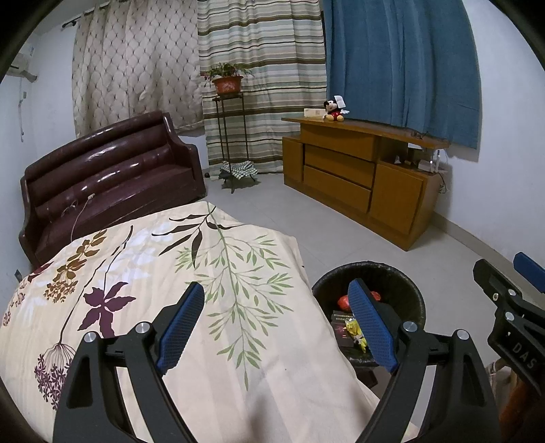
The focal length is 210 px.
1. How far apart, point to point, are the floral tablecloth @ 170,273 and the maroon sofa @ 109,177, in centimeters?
193.1cm
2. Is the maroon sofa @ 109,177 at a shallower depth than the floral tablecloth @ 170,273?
no
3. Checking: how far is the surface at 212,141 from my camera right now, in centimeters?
218.8cm
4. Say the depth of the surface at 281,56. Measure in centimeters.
159.0cm
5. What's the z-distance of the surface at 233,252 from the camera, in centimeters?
34.8cm
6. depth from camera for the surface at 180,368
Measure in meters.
0.179m
